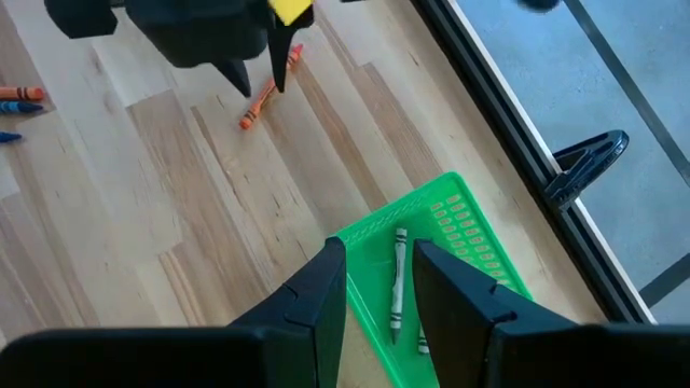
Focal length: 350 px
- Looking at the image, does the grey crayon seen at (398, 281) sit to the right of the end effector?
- yep
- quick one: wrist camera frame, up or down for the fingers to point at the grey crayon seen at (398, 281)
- down
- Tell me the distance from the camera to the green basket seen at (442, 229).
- roughly 29.5 centimetres
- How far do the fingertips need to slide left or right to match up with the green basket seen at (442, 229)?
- 6.6 centimetres right
